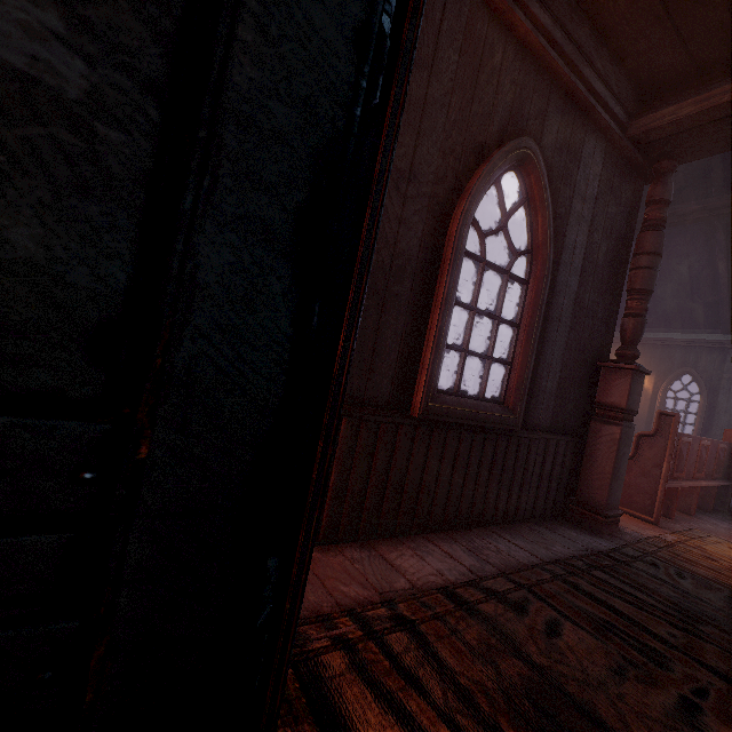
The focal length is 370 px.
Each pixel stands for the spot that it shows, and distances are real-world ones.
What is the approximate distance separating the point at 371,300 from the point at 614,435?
9.66 feet

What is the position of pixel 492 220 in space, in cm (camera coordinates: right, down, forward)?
(193, -223, 559)

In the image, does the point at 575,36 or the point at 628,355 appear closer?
the point at 575,36

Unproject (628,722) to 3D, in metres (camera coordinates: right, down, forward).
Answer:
(0.97, 1.32, 1.36)

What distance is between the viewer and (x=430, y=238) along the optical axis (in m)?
2.49

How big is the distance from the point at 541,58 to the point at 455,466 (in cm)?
323

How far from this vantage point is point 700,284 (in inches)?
413

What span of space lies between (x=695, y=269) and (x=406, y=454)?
1242cm

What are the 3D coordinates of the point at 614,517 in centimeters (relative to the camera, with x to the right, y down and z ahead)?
(246, 150, 361)

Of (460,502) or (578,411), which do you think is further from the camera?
(578,411)

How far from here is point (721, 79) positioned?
3.11 metres

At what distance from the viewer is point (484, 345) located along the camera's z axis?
207 inches

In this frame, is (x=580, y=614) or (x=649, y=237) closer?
(x=580, y=614)

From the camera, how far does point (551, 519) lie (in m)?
3.67

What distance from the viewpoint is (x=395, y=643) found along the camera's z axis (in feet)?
4.98

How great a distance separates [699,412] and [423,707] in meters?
13.5

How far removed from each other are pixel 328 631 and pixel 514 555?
1704 millimetres

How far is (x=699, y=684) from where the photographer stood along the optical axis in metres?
1.63

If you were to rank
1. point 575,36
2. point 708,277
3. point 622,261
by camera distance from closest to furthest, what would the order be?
1. point 575,36
2. point 622,261
3. point 708,277

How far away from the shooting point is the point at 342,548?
2.26 meters

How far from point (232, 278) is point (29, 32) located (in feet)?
1.22

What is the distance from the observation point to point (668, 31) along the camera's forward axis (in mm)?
3020

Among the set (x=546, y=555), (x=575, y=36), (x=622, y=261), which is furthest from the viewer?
(x=622, y=261)
